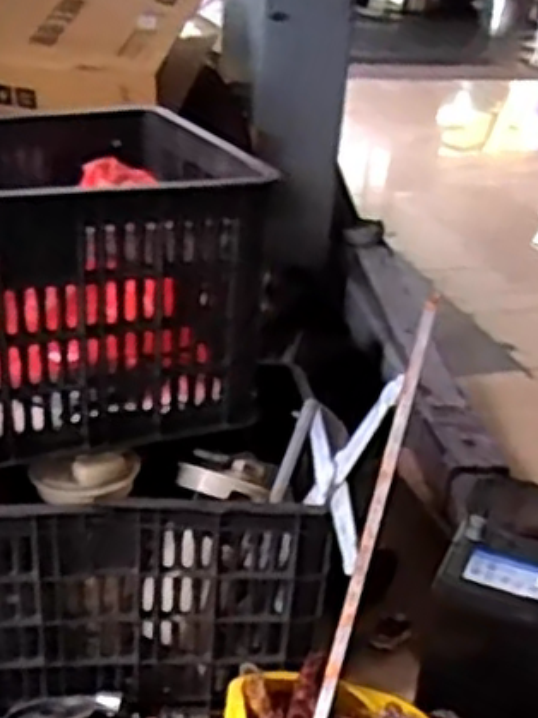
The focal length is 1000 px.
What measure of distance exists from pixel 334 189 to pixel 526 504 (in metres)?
0.90

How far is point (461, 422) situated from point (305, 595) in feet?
1.93

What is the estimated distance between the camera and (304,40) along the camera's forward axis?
1887 millimetres

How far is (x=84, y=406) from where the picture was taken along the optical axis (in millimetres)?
1038

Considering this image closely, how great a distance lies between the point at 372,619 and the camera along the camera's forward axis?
4.110 ft

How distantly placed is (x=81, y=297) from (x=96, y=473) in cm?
19.8

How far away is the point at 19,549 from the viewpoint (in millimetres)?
981

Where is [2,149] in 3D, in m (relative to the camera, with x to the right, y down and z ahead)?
(-0.325, -0.251, 1.233)

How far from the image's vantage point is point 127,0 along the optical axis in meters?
1.83

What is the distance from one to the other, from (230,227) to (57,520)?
1.111 ft

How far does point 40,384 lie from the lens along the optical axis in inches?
39.60

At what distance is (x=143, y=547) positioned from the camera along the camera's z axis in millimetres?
995

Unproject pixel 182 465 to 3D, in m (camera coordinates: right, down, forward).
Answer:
(-0.100, 0.123, 1.134)

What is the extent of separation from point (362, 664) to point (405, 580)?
142 mm

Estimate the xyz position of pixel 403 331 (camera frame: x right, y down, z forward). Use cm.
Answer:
(23.6, -4.4, 178.5)

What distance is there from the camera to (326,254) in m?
1.94

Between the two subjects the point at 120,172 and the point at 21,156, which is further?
the point at 21,156

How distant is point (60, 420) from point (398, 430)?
37.6cm

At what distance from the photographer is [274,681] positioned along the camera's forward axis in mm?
987
